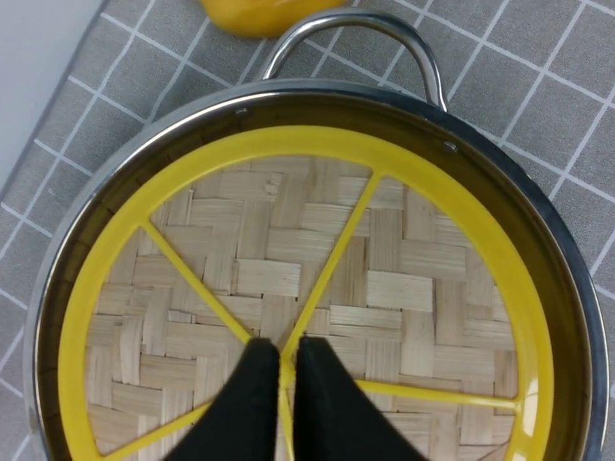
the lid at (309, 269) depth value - 25.1 cm.
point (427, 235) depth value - 24.7 cm.
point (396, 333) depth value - 24.3 cm.
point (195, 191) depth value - 26.1 cm.
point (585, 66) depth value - 34.8 cm.
